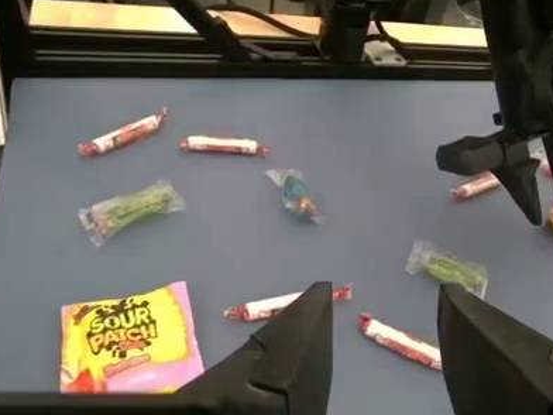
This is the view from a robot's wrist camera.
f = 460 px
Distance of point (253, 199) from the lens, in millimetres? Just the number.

404

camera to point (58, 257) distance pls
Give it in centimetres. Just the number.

34.2

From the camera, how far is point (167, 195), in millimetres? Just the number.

384

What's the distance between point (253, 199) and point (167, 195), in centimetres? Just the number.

7.0

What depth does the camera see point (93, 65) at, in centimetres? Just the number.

50.7

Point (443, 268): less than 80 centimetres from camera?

yep

